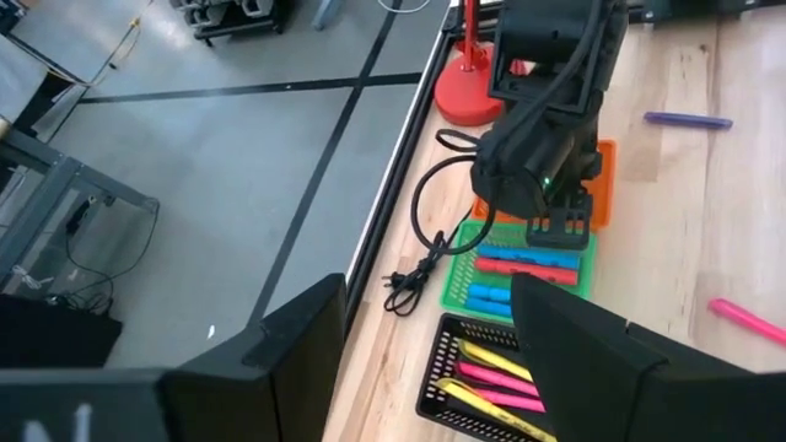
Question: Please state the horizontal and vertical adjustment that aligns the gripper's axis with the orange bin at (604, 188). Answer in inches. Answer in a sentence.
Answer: In the gripper's frame, pointing the fingers straight at the orange bin at (604, 188) calls for a shift of 9.3 inches right and 2.5 inches down.

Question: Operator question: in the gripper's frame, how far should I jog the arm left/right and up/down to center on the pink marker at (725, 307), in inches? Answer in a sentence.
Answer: In the tool frame, pointing the fingers straight at the pink marker at (725, 307) calls for a shift of 12.2 inches right and 6.0 inches down.

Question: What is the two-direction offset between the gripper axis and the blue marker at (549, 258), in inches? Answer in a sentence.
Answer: The alignment correction needed for the blue marker at (549, 258) in the gripper's frame is 6.7 inches right and 5.6 inches down.

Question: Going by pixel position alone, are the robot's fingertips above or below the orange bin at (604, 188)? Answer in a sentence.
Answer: In the photo, the robot's fingertips are below the orange bin at (604, 188).

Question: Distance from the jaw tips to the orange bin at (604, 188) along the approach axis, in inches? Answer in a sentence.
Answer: The orange bin at (604, 188) lies ahead of the gripper tips, along the gripper axis, by 14.1 inches.

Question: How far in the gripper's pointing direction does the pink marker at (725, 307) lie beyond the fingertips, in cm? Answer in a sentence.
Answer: Measured along the approach axis, the fingertips are short of the pink marker at (725, 307) by 23.8 centimeters.

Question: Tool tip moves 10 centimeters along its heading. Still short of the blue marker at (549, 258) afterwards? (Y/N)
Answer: Y

